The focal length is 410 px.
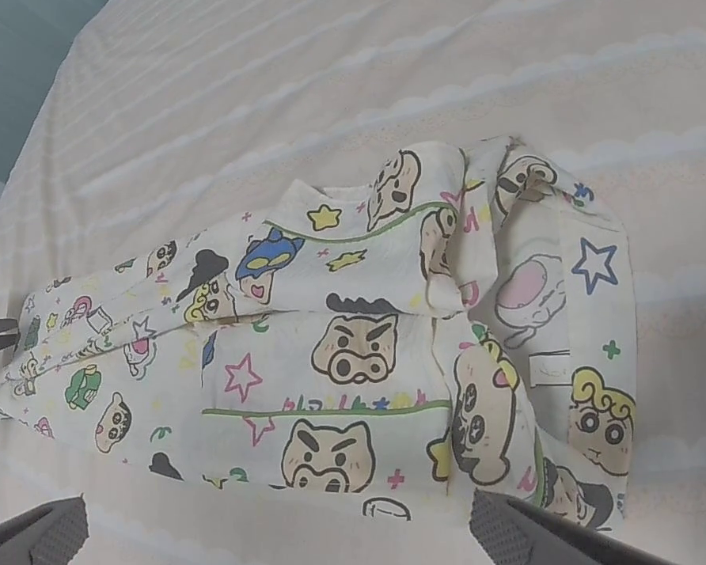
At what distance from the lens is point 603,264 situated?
0.641ft

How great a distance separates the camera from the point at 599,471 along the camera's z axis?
0.160 m

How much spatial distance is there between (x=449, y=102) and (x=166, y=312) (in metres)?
0.256

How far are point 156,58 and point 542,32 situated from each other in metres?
0.585

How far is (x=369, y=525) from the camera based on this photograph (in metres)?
0.194

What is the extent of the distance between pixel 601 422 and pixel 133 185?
1.600 ft

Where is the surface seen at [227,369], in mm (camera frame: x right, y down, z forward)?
(-75, 52, 235)

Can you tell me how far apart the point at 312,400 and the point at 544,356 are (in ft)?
0.382

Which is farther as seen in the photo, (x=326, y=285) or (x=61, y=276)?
(x=61, y=276)

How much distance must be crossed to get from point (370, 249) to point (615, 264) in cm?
12.4

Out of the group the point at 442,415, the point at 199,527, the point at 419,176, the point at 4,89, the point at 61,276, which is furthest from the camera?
the point at 4,89

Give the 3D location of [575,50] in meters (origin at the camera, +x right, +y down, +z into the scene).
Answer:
(0.154, -0.153, 0.245)

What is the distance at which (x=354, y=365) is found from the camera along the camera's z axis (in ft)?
0.668

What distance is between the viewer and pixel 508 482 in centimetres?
13.6

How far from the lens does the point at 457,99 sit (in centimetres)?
27.1

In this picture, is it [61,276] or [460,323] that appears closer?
[460,323]

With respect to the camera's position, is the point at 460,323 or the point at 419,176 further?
the point at 419,176

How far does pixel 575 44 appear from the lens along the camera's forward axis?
9.69 inches

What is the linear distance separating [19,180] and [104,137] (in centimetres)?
42.8

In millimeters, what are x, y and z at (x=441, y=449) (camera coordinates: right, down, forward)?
(37, 66, 158)

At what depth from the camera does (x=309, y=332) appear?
22.3cm

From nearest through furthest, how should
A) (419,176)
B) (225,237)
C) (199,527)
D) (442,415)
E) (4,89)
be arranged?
1. (442,415)
2. (419,176)
3. (199,527)
4. (225,237)
5. (4,89)

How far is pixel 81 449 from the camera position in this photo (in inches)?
11.89
